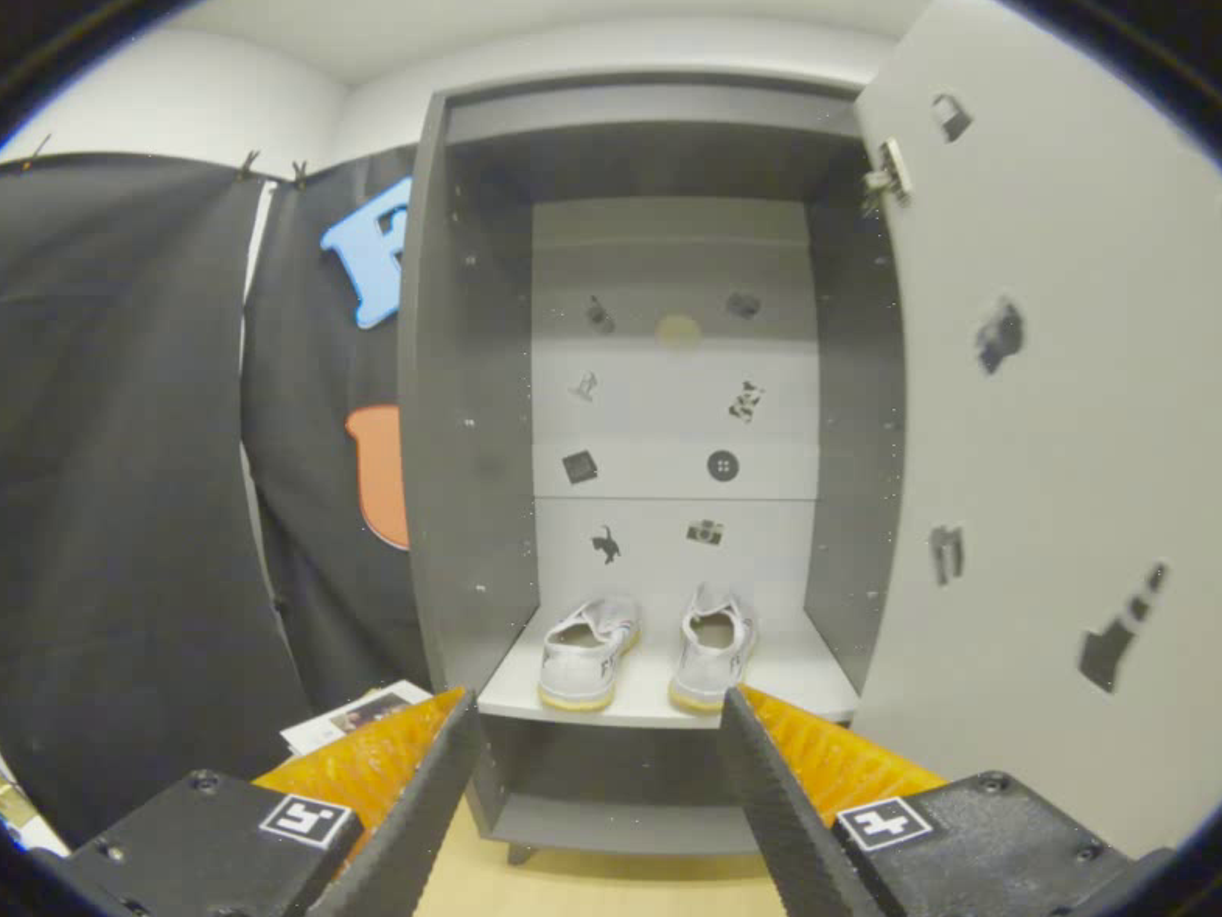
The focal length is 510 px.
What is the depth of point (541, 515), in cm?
64.4
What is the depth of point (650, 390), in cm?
59.7
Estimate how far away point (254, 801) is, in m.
0.07
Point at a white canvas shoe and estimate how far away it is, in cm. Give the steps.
Pixel: (597, 631)
Edges: (545, 646), (621, 657)
Size in pixels = sqrt((621 - 545)^2 + (657 - 646)^2) = 77 px
True size: about 6.6 cm
Depth = focal length * true size / size in pixels = 510 * 6.6 / 77 = 43.7 cm
